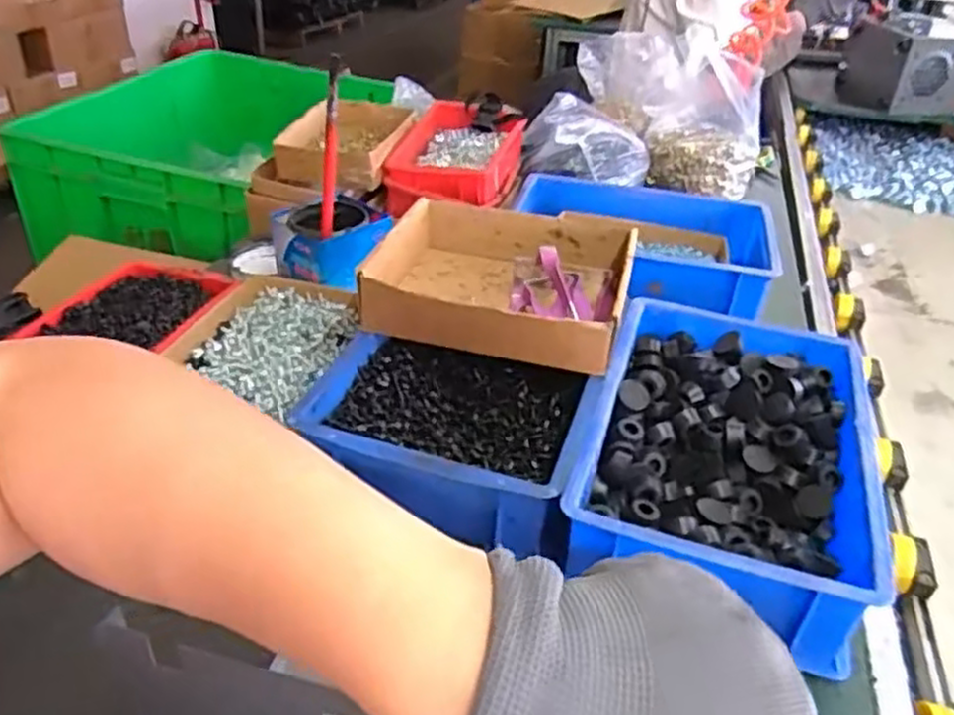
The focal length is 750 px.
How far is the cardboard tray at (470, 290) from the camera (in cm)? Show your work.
Opposite edges: (361, 263), (623, 311)
Actual size ≈ 24.0 cm
Size in pixels = √((623 − 361)² + (311 − 263)²) = 266 px
Distance from the camera = focal length × actual size ÷ size in pixels = 750 × 24.0 ÷ 266 = 67.7 cm
